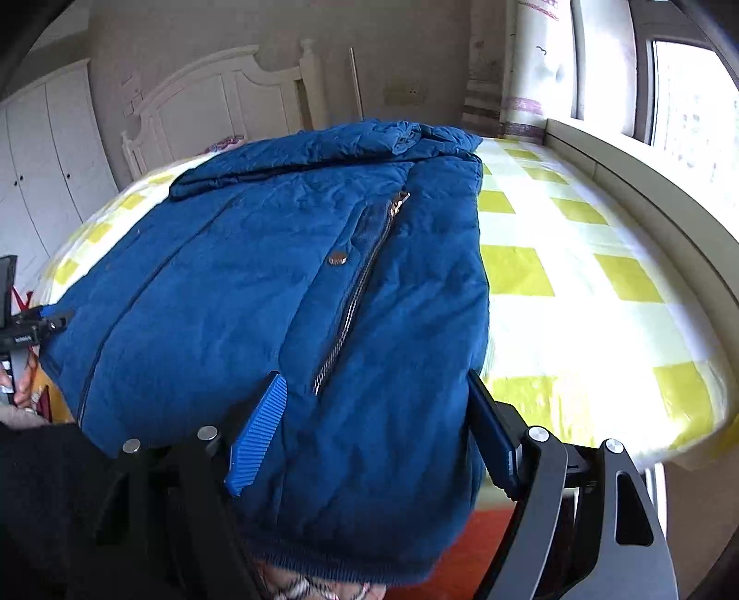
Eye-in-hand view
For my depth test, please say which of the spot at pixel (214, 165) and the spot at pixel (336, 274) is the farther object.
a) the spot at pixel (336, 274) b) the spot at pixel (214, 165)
b) the spot at pixel (214, 165)
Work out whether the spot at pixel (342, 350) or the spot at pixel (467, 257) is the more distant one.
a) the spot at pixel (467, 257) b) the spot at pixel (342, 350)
a) the spot at pixel (467, 257)
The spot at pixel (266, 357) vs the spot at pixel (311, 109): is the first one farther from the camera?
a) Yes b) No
b) No
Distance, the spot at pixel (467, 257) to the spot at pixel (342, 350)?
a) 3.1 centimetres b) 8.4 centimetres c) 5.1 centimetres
b) 8.4 centimetres
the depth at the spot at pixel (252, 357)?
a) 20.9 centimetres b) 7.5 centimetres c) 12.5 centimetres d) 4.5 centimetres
c) 12.5 centimetres
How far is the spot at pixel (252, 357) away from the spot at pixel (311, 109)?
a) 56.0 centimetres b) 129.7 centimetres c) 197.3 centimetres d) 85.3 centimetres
b) 129.7 centimetres
